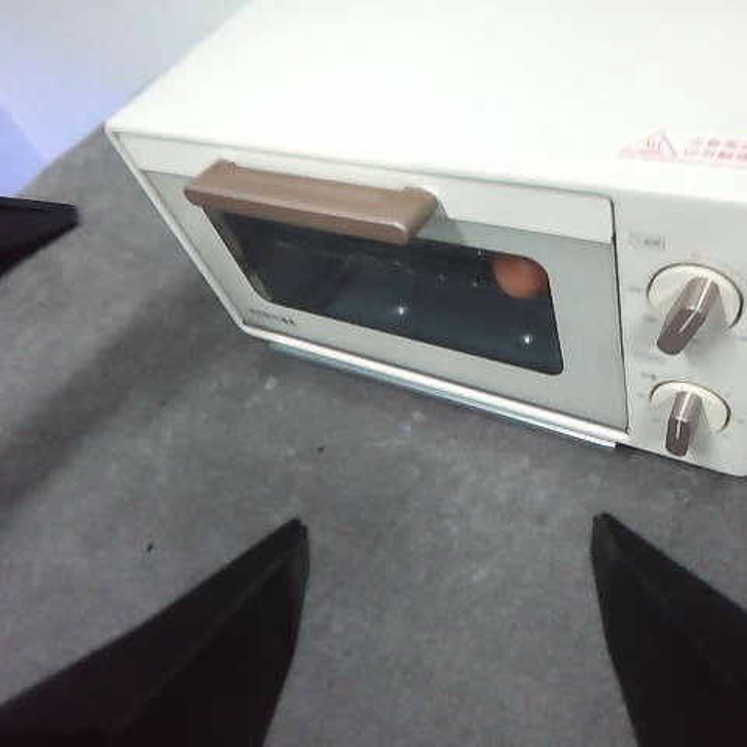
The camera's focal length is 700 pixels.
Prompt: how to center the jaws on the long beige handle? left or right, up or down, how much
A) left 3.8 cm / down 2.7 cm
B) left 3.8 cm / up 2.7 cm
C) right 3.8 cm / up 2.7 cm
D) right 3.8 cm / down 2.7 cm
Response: B

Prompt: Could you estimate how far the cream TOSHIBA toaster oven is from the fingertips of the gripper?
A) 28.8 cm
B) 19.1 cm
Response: B

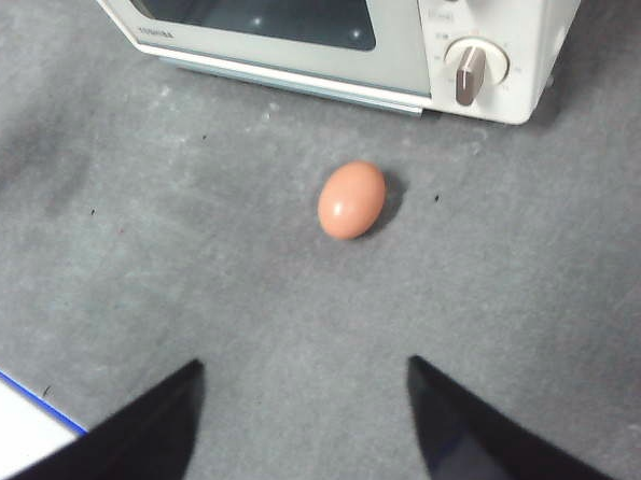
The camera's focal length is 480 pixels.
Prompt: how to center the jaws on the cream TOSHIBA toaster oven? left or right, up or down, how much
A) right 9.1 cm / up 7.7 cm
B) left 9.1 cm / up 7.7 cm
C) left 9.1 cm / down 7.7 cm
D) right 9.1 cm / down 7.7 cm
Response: A

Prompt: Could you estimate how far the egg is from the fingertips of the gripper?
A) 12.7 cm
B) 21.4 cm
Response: B

